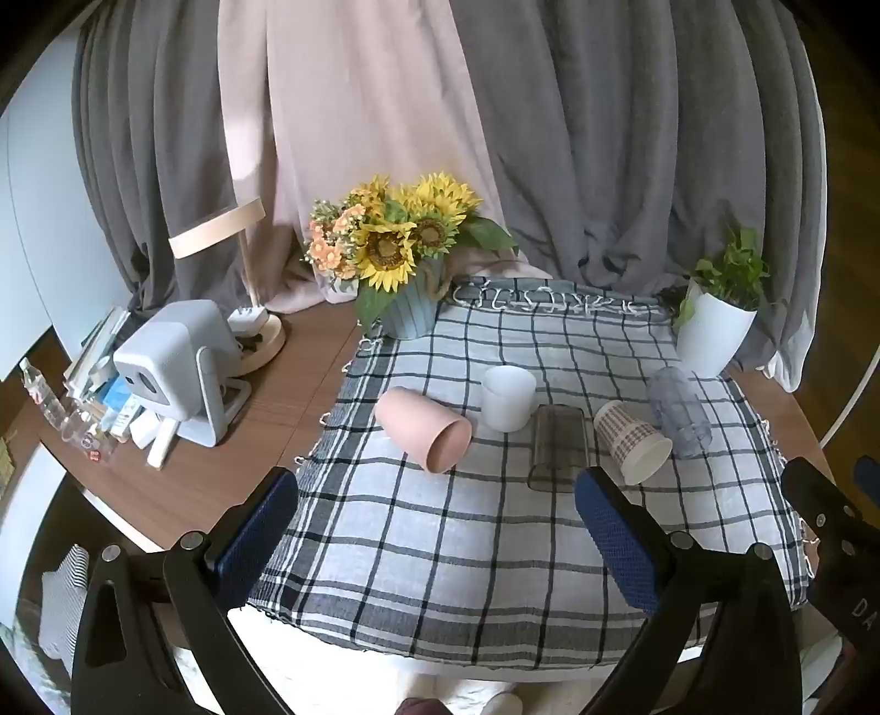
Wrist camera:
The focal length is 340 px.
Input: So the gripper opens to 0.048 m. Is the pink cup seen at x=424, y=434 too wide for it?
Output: yes
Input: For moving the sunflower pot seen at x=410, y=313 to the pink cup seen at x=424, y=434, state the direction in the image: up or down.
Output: down
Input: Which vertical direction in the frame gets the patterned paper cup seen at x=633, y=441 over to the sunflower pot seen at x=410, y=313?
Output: up
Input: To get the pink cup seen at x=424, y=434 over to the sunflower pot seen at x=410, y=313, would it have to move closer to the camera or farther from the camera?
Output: farther
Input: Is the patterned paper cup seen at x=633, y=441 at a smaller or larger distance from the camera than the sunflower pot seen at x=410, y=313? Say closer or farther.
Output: closer
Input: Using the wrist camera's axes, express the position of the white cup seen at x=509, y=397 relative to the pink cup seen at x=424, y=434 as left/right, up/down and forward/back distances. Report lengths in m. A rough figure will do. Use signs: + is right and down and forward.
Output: [0.10, -0.04, 0.03]
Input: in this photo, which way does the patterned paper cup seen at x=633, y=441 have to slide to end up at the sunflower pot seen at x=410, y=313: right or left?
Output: left
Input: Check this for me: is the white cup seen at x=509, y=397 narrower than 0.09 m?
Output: yes
